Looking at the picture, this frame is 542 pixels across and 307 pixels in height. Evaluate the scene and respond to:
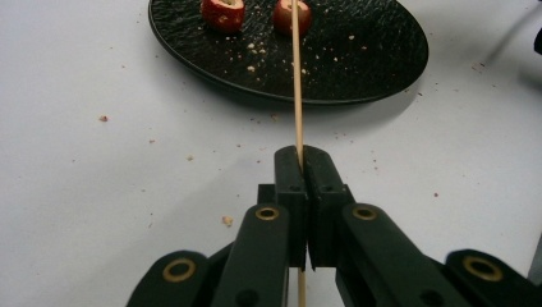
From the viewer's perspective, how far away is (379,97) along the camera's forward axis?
0.527 ft

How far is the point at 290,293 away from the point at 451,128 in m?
0.16

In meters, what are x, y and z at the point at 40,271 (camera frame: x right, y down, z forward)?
(-0.089, 0.046, 0.107)

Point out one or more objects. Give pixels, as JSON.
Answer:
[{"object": "thin wooden skewer", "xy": [297, 83]}]

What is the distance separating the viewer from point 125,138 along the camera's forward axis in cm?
14.9

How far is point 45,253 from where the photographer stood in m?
0.11

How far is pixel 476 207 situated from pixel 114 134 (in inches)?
7.87

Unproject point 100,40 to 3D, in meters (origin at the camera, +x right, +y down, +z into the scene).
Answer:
(-0.122, -0.081, 0.197)

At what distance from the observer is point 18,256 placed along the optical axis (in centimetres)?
10.9

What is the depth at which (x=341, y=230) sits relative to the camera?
0.07m

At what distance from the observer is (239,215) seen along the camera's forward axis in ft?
0.43

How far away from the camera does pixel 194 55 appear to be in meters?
0.17

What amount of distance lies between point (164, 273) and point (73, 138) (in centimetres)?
12.5

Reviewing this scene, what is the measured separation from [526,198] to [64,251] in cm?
23.4

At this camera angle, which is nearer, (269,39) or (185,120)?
(185,120)

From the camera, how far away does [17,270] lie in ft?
0.35

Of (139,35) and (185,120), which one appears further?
(139,35)

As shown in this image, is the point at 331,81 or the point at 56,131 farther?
the point at 331,81
